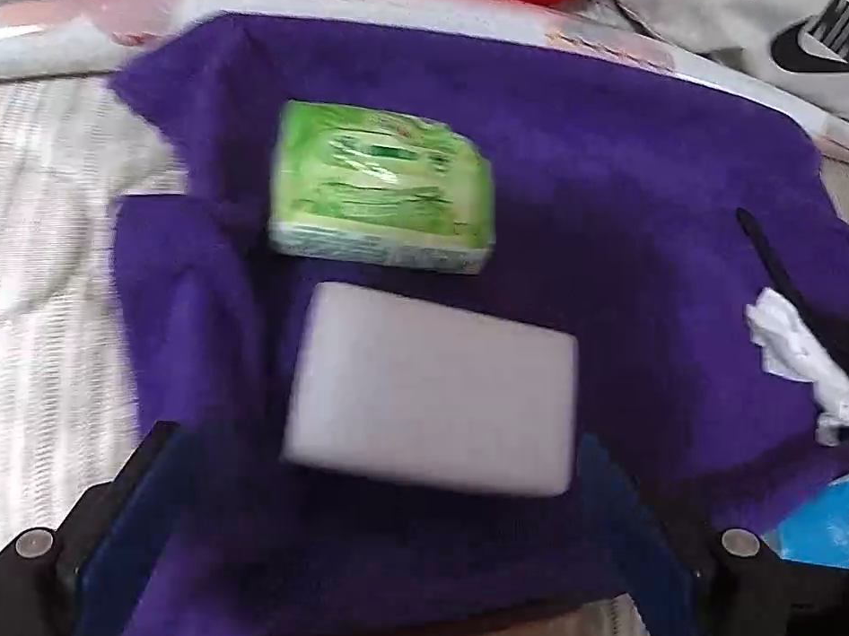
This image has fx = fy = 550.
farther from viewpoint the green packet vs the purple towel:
purple towel
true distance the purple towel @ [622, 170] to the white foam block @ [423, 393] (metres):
0.170
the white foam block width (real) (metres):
0.049
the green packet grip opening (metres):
0.075
